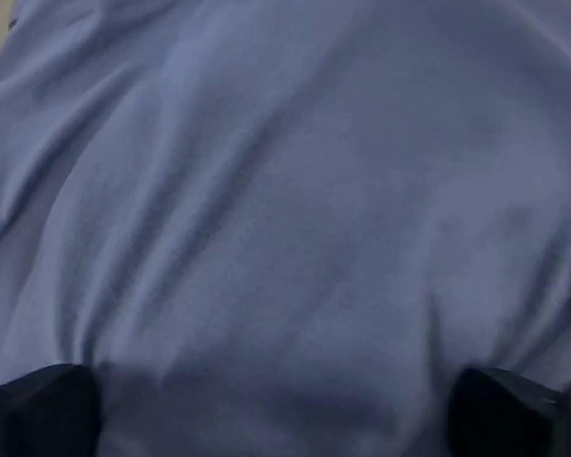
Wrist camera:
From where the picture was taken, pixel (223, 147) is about 101 mm away.
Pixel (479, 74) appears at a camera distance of 112 mm.
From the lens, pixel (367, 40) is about 113 mm away.
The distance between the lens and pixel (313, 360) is 88 mm.
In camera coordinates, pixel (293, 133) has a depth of 104 mm.
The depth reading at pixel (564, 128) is 105 mm.
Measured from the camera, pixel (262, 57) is 109 mm away.
